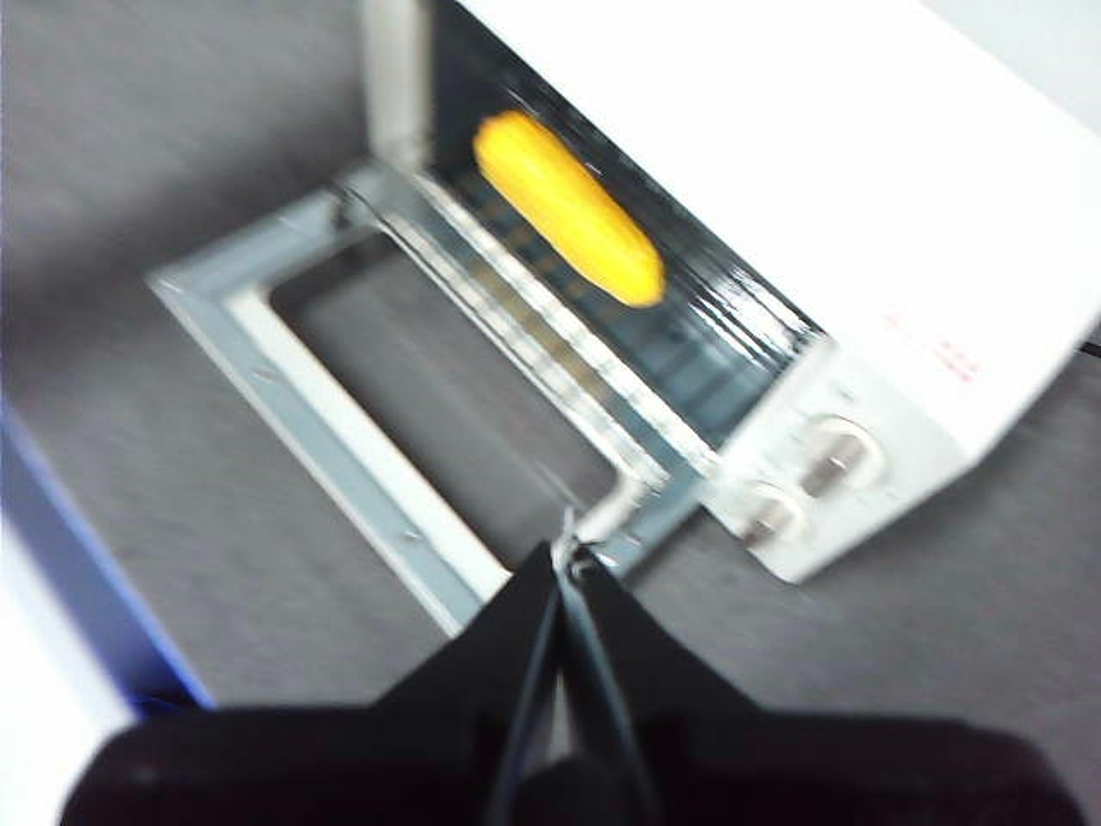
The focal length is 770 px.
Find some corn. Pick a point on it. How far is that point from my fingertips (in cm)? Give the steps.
Where the fingertips would meet: at (563, 560), depth ~ 13.4 cm
Corn: at (525, 162), depth ~ 42.7 cm
Forward = object depth - fingertip depth = 42.7 - 13.4 = 29.3 cm
Right of the fingertips ~ -2.1 cm
Down from the fingertips ~ -16.3 cm
Straight-line distance = sqrt(forward**2 + right**2 + down**2) = sqrt(29.3**2 + (-2.1)**2 + (-16.3)**2) = 33.6 cm
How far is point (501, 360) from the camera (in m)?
0.502
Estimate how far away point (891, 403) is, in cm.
29.7
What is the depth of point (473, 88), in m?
0.457
